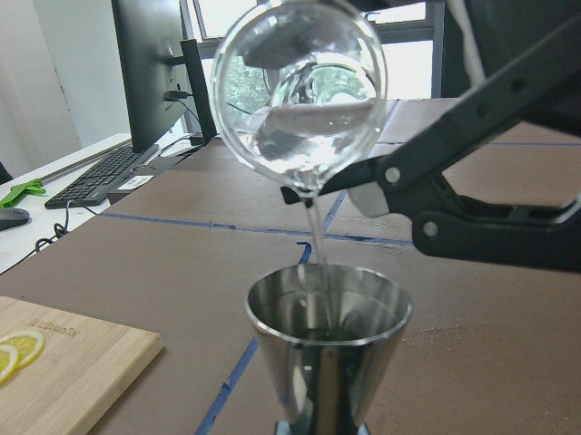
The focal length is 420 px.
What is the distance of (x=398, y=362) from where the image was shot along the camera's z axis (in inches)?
14.61

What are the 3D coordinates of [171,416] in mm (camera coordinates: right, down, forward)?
(-98, 162, 346)

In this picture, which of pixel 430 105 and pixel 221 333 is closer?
pixel 221 333

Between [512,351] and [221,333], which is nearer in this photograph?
[512,351]

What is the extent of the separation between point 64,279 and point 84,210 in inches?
19.26

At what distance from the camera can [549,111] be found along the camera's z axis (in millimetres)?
104

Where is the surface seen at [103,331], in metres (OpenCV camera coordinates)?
(-0.188, 0.112, 0.423)

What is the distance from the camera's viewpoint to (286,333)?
0.174 metres

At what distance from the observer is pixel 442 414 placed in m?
0.322

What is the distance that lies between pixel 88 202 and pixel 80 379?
73.9 cm

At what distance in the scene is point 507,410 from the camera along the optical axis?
31.8 centimetres

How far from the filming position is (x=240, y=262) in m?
0.545

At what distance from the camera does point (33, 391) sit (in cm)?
36.1

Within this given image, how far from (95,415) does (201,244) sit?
28.5 cm

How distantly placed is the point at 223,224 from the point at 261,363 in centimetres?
29.6

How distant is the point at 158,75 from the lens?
0.982 metres

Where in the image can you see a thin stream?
(315, 238)

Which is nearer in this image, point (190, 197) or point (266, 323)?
point (266, 323)
